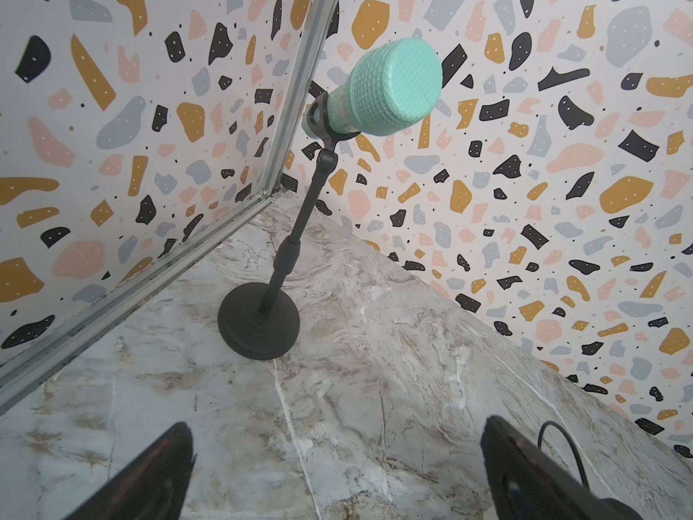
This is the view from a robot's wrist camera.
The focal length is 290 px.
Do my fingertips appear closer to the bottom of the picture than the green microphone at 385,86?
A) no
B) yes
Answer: B) yes
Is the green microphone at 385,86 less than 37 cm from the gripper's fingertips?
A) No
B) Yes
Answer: B) Yes
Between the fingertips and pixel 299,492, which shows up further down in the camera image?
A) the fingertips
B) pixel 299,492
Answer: B) pixel 299,492
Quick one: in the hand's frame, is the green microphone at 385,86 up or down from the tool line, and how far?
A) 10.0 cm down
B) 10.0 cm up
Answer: B) 10.0 cm up
